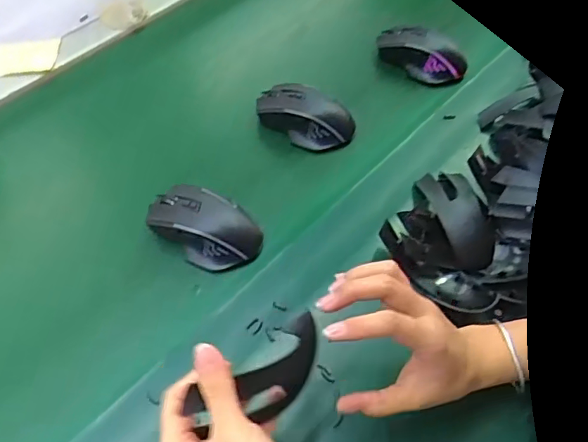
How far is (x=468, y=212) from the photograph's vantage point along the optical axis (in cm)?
52.2

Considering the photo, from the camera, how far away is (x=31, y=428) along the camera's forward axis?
48.8 centimetres

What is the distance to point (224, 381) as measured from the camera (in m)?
0.32

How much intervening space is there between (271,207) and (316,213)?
0.05 m

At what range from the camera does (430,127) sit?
0.62 metres

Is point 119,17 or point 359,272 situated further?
point 119,17

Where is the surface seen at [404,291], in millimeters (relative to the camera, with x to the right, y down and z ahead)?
(74, 47, 358)

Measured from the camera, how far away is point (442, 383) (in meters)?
0.37

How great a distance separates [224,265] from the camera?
520 mm

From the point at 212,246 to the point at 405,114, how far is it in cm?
29.5

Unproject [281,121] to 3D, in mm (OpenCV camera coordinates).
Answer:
(-14, -114, 611)

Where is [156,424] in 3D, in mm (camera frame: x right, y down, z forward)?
(-113, 168, 441)

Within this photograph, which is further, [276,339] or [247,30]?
[247,30]

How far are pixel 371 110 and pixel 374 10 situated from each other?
14.31 inches

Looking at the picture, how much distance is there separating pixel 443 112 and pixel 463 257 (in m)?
0.21

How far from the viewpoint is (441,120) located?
2.062 feet

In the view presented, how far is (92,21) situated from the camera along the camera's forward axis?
0.75 metres

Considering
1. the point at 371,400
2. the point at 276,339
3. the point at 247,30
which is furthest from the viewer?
the point at 247,30

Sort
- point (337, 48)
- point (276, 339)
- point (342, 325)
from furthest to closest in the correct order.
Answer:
point (337, 48) > point (276, 339) > point (342, 325)

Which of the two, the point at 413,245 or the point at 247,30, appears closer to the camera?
the point at 413,245

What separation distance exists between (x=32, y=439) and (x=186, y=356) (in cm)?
16.5

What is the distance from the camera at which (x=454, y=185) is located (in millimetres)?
546
